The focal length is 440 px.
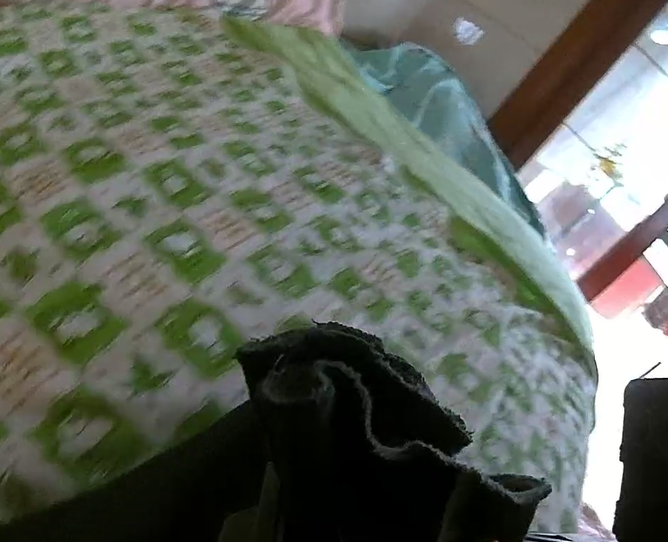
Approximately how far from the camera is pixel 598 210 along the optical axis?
5.885ft

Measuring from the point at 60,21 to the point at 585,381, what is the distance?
2.188 feet

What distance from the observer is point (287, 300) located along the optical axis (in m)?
0.260

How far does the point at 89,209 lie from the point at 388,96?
4.091 ft

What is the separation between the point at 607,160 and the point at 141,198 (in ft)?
6.701

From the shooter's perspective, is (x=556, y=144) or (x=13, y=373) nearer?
(x=13, y=373)

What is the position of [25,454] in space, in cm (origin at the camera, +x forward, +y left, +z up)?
(13.1, 12.1, -6.6)

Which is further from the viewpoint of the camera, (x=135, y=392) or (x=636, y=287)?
(x=636, y=287)

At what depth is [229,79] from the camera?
43.7cm

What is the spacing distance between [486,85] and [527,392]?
165.1cm

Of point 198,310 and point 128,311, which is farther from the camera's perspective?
point 198,310

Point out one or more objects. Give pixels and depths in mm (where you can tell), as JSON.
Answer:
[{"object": "green-checked bedspread", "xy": [47, 197], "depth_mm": 218}, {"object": "black pants", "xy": [363, 412]}]

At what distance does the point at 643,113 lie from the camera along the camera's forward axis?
1557mm

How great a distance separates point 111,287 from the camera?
0.203m

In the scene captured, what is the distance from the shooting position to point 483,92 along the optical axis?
166.7cm

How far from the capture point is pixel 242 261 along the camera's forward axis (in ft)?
0.867

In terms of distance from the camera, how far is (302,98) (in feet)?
1.644

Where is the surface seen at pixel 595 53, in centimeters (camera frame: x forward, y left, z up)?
(146.7, -108.2, 97.8)
